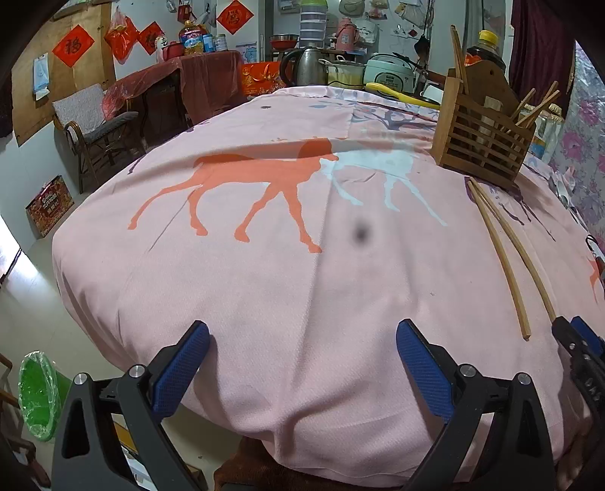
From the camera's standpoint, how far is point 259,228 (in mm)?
169

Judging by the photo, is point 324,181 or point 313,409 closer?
point 313,409

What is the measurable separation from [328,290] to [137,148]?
83.37 inches

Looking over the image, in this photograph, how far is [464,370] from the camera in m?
0.063

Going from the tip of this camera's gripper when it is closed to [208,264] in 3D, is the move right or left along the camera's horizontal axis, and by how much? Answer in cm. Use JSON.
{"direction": "left", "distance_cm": 6.2}

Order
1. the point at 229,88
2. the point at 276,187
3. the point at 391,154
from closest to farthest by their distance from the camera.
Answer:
1. the point at 276,187
2. the point at 391,154
3. the point at 229,88

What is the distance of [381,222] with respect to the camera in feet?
0.588

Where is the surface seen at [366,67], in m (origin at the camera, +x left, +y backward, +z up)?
(-0.262, -0.702, 0.794)

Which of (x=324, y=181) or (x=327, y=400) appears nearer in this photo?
(x=327, y=400)

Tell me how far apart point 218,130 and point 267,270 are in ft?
0.971

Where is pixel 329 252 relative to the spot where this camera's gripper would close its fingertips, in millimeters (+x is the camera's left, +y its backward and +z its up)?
(-18, -25, 38)

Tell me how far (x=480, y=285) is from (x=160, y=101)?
7.188 ft

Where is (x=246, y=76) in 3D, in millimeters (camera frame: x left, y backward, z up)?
(500, -1533, 1575)

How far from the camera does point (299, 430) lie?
0.276 ft

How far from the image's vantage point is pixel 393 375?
0.100 meters

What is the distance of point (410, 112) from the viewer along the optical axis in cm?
48.0

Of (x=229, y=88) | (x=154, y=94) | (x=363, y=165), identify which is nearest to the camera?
(x=363, y=165)

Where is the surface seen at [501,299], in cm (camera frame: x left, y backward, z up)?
(-15.5, -13.1, -3.3)

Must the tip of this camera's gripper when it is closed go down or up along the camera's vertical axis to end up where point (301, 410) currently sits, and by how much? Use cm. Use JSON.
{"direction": "down", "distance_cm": 3.4}

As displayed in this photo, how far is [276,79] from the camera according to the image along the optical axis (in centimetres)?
151.8

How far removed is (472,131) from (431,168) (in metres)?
0.087

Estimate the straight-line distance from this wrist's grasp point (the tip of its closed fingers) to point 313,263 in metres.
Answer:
0.037

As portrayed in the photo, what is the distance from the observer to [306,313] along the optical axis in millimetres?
124

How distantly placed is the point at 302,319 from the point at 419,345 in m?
0.061

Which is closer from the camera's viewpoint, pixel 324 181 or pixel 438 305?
pixel 438 305

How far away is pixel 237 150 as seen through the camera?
9.54 inches

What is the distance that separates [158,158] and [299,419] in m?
0.331
